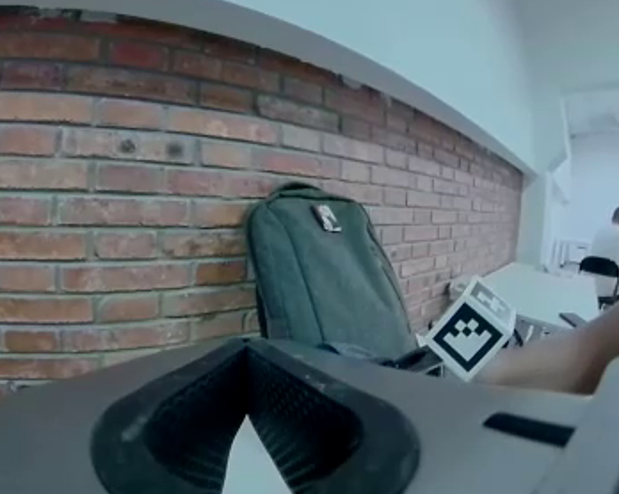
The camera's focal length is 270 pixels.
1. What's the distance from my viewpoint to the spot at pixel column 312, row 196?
54.4 centimetres
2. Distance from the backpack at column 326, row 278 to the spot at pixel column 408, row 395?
34.3 centimetres
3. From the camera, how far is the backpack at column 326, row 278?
42.2 centimetres
